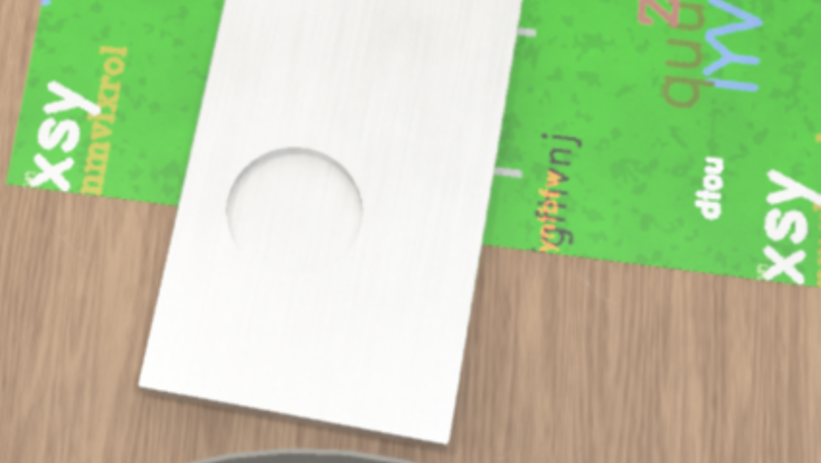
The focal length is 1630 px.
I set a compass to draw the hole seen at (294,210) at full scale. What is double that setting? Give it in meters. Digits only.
0.054

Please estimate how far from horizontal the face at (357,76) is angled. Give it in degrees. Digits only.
0

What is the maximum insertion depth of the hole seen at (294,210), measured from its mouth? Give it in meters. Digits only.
0.008

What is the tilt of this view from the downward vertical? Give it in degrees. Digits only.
19

